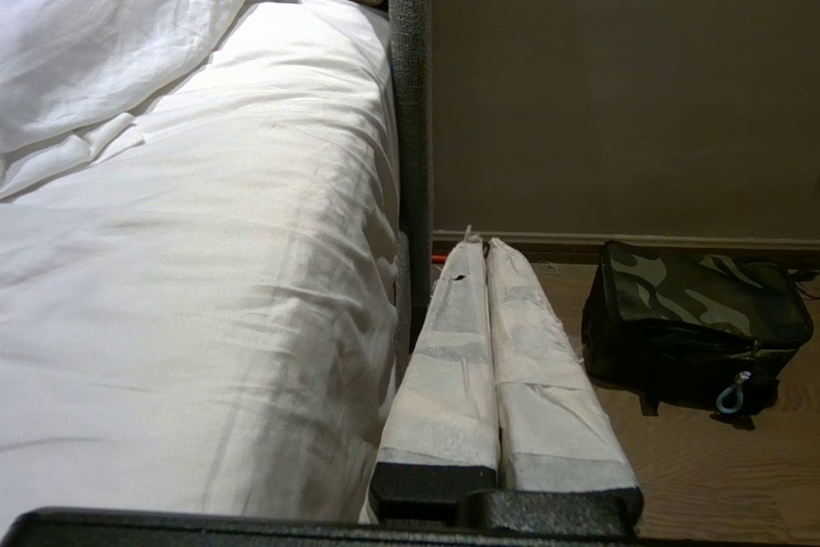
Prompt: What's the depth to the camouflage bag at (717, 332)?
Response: about 74.9cm

